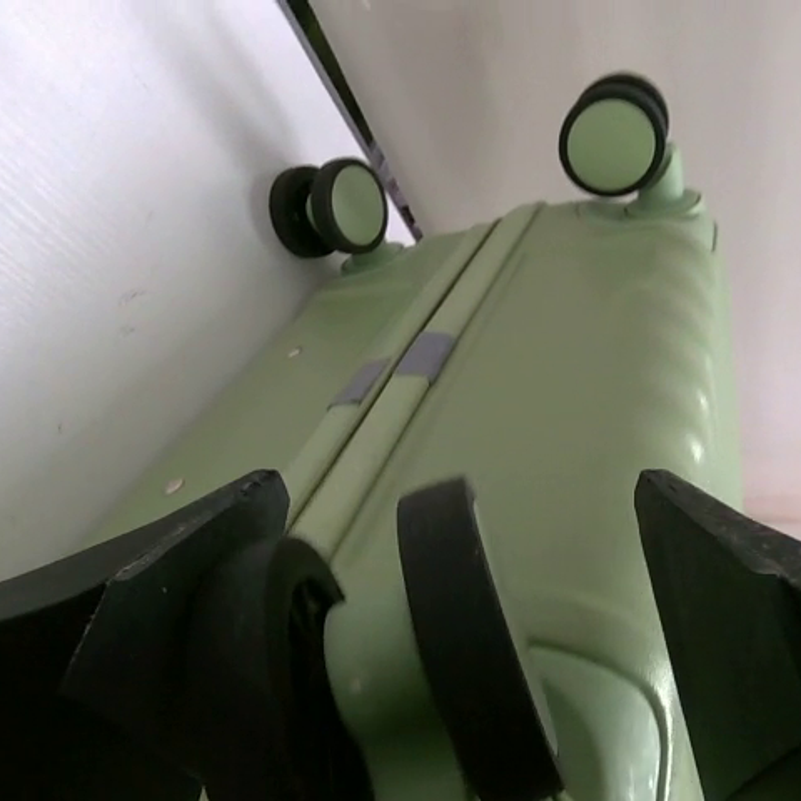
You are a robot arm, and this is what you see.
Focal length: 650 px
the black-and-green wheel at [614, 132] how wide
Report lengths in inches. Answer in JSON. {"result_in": 2.2}
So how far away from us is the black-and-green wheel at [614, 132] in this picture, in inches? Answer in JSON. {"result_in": 13.1}
